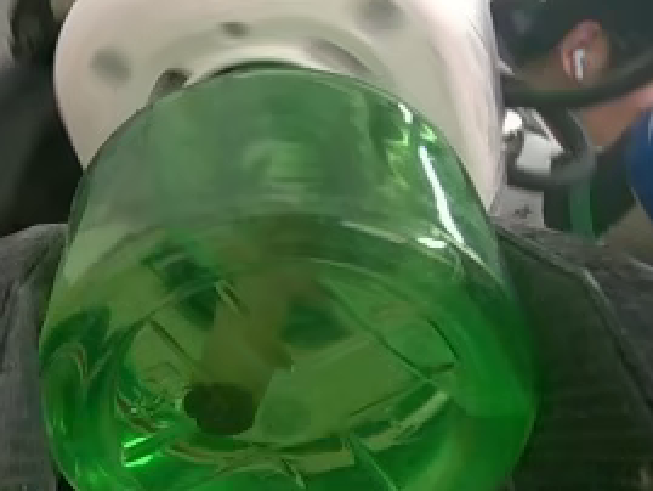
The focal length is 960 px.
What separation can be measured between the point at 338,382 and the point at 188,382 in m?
0.01

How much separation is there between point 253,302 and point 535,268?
2.5cm

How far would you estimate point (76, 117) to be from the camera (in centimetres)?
13.1

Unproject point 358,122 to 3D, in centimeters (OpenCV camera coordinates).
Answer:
(0.3, -1.2, 9.2)

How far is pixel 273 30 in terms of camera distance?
121 mm

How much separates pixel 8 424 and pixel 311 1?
69 millimetres

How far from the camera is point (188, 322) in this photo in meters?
0.08

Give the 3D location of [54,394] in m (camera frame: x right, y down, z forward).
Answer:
(-0.024, 0.013, 0.083)

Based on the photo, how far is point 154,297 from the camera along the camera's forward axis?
0.261 feet

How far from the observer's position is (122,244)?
7.8 centimetres

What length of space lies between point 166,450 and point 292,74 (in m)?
0.04

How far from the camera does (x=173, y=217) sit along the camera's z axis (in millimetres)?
78

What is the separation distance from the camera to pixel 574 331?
0.08 metres

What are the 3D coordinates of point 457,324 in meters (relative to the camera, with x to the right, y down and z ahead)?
(0.010, 0.006, 0.081)

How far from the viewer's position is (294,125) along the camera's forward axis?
0.293 ft

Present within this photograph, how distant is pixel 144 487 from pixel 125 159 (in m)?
0.03

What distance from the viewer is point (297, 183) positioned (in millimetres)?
80

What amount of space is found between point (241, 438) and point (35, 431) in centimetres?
1.9
